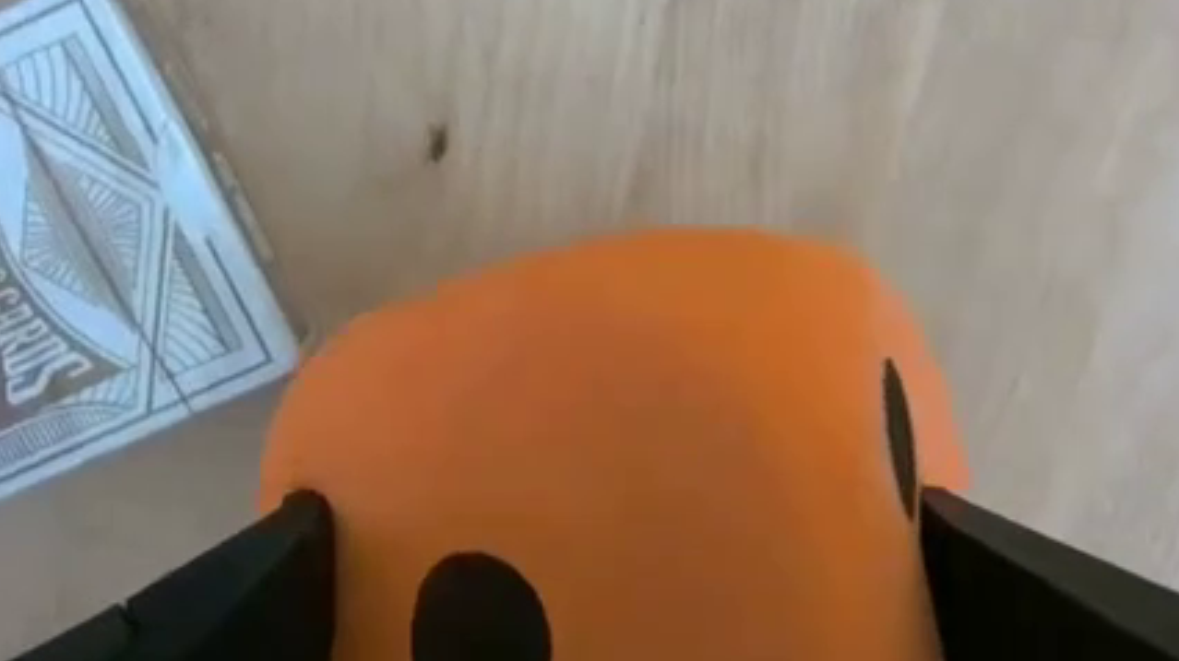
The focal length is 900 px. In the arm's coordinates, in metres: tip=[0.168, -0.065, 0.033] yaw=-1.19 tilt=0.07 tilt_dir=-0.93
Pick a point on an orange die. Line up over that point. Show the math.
Orange die: pixel (610, 535)
Spot straight below the gripper: (617, 526)
Offset right in the image ≈ -0.004 m
Offset up in the image ≈ 0.010 m
Image right, in the arm's axes = (cos(yaw), sin(yaw)) = (cos(-1.19), sin(-1.19)) = (0.372, -0.928)
Image up, in the arm's axes = (-sin(yaw), cos(yaw)) = (0.928, 0.372)
Move = offset right · image right + offset up · image up = -0.004 · (0.372, -0.928) + 0.010 · (0.928, 0.372) = (0.008, 0.007) m
Target = tip + move = (0.168, -0.065) + (0.008, 0.007) = (0.176, -0.058) m
Length of the move = √(0.008² + 0.007²) = 0.011 m
Lined up before the move (within 0.02 m)? 0.011 < 0.02, so yes
